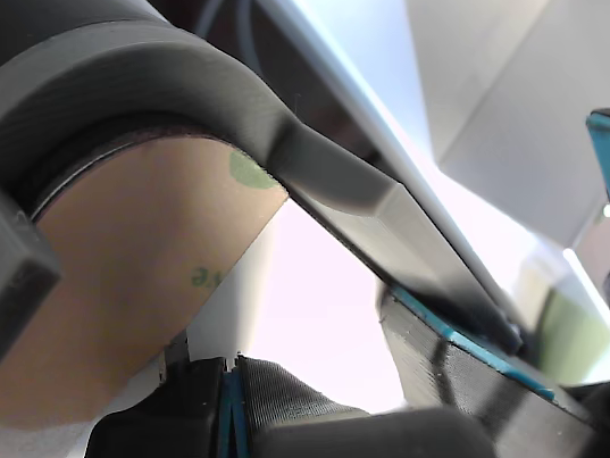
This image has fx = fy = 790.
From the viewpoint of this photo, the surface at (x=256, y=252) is 12 centimetres away.
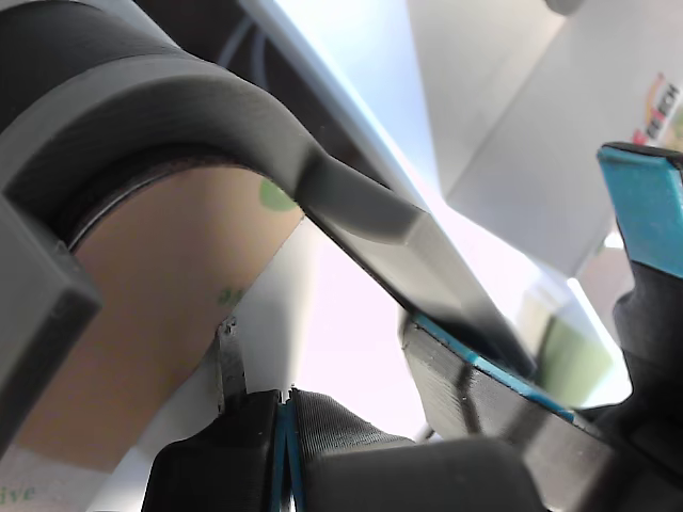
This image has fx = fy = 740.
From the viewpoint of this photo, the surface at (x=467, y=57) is 29 centimetres away.
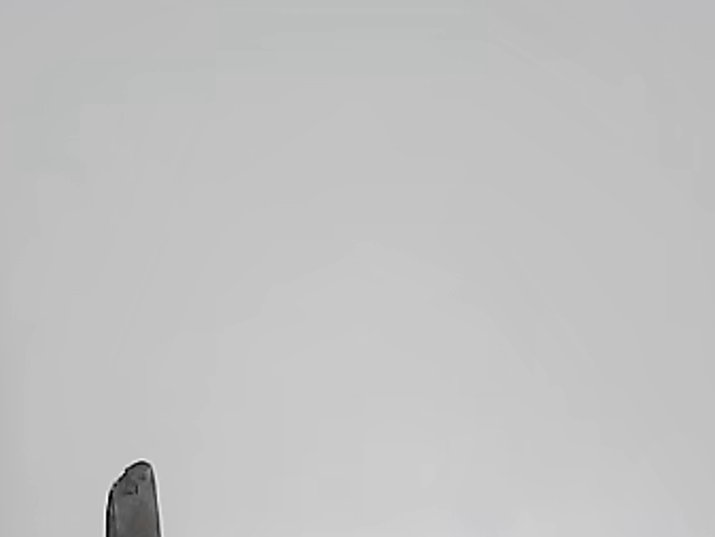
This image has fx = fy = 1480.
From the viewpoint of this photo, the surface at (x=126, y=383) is 27 centimetres away.
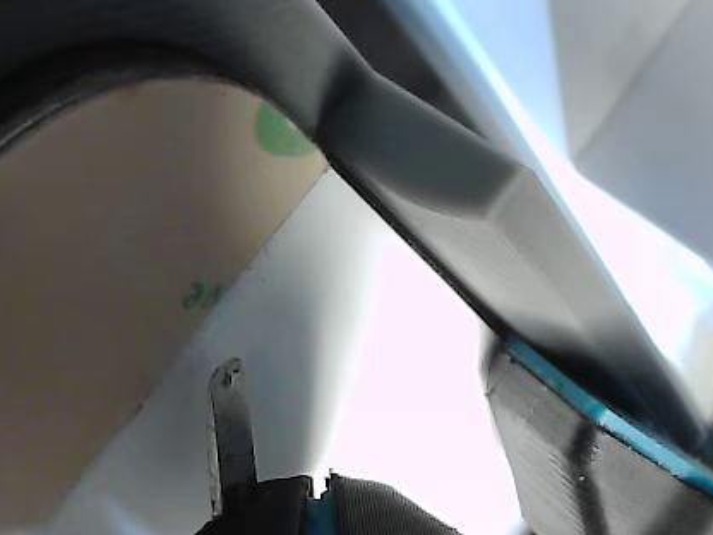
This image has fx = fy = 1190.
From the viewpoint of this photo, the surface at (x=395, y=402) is 14 centimetres away.
